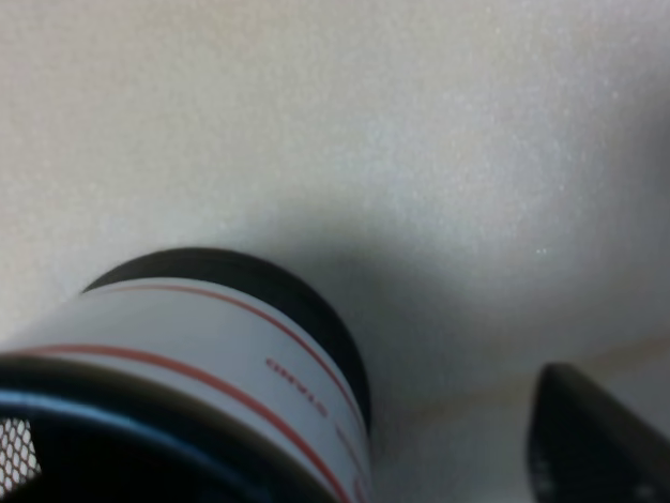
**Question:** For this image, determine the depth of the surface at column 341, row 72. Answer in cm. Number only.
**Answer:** 15.9

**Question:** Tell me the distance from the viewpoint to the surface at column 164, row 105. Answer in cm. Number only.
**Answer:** 16.1

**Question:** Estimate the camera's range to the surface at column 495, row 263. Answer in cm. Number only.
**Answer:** 16.6

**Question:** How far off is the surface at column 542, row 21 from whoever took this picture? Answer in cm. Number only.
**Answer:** 15.7

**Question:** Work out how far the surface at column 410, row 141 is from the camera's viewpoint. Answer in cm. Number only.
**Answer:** 16.1

